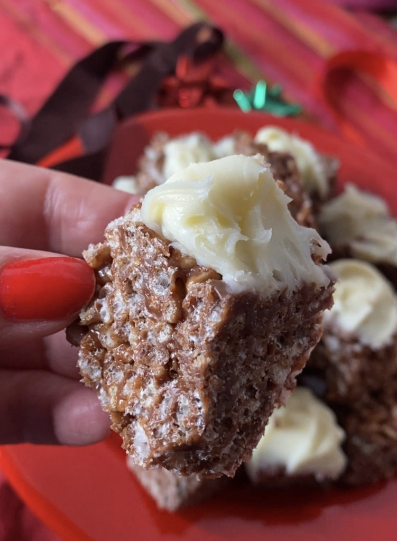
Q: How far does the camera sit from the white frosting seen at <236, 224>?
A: 5.9 inches
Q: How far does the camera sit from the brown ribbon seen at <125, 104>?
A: 12.2 inches
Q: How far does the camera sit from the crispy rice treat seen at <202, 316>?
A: 5.8 inches
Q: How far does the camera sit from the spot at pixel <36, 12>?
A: 13.3 inches
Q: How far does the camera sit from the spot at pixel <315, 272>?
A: 6.2 inches
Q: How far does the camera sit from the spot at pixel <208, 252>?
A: 5.8 inches
